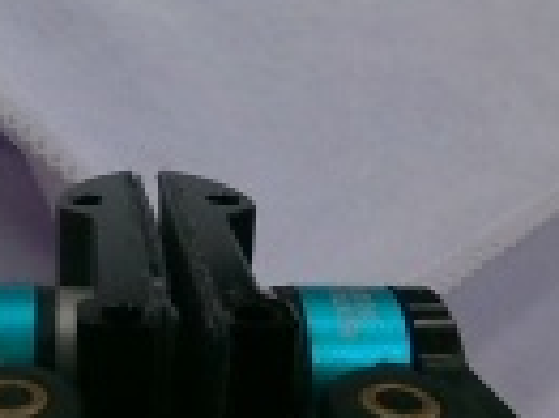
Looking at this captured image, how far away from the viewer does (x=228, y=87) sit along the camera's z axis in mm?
194

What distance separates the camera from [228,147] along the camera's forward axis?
0.182 m

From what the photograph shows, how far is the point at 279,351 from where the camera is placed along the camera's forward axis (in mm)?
80

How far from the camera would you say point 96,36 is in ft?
0.621

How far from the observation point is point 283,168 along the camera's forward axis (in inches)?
7.24

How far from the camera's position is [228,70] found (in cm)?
19.8

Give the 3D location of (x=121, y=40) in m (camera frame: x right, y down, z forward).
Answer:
(-0.033, -0.035, 0.191)

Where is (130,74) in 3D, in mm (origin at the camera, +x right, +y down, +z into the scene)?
(-30, -27, 185)

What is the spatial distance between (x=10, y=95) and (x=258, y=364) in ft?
0.324

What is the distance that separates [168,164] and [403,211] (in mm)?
47

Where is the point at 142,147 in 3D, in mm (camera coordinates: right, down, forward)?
(-26, -12, 172)

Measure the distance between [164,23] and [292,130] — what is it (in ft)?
0.122

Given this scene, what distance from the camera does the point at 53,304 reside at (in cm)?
8.2

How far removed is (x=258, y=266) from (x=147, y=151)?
0.030 metres

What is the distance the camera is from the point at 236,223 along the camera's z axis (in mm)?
97

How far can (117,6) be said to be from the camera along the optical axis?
198 millimetres
